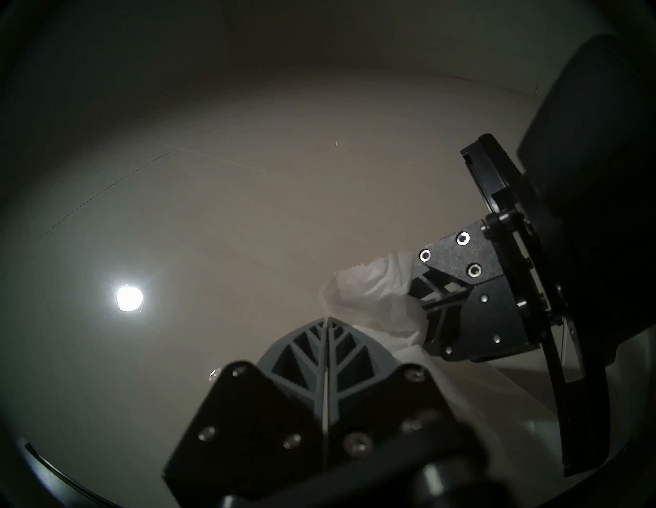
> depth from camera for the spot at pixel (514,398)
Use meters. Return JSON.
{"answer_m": 0.134}
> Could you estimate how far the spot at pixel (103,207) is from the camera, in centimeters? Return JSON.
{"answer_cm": 31.4}
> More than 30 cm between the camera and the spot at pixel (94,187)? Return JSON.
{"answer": true}
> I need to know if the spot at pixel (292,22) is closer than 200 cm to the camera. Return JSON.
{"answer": true}
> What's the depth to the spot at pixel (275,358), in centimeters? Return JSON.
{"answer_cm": 8.8}
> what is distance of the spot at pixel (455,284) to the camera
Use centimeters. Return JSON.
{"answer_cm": 10.9}
